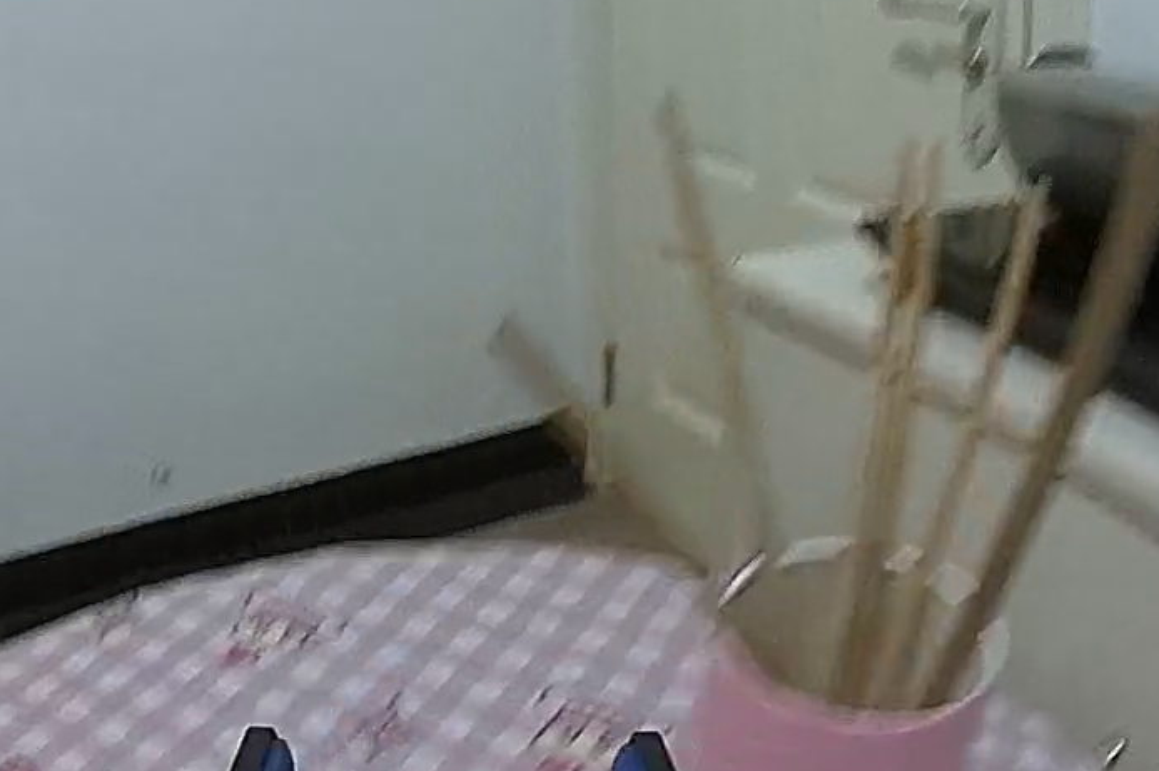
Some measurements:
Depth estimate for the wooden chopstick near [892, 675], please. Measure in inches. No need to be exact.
11 in
